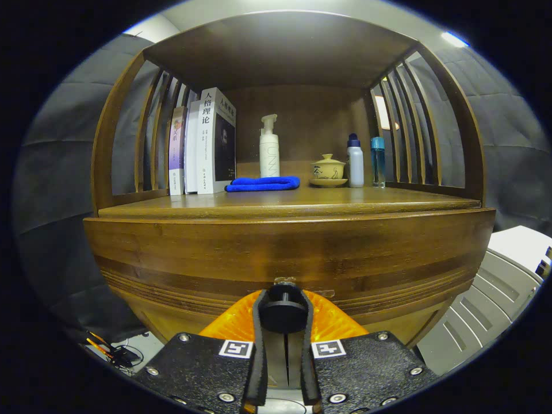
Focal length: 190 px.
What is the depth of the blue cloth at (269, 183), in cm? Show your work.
Physical size ≈ 14.5 cm
Endpoints: (227, 185), (299, 182)
Size in pixels = sqrt((299 - 227)^2 + (185 - 182)^2) = 72 px
Depth = focal length * physical size / size in pixels = 190 * 14.5 / 72 = 38.3 cm
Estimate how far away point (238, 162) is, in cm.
49.8
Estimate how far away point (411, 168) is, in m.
0.33
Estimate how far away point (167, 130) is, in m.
0.33
